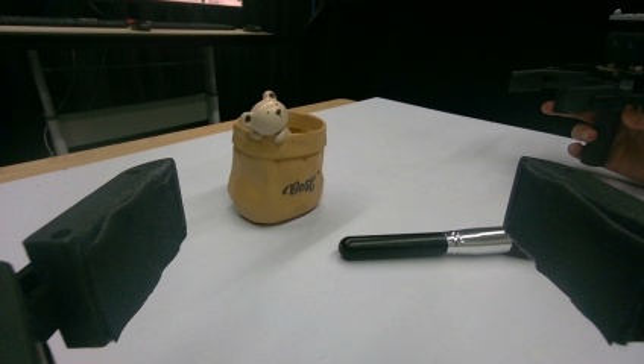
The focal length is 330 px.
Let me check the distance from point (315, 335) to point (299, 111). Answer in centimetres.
55.9
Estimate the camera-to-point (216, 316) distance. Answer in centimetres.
18.8
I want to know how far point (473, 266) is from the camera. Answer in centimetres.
24.1
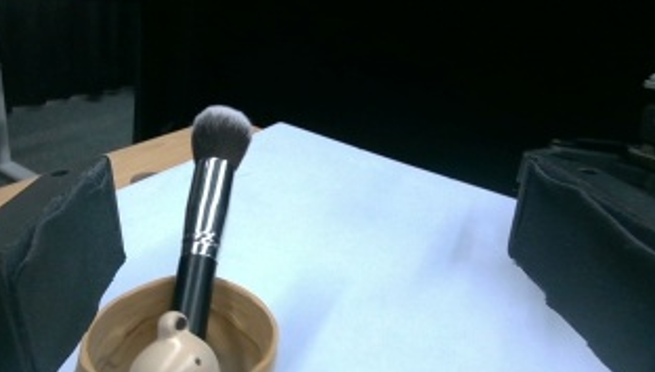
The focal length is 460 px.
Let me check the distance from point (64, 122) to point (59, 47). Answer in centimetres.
38.8
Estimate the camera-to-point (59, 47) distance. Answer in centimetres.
214.8
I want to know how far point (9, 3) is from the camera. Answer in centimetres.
186.0
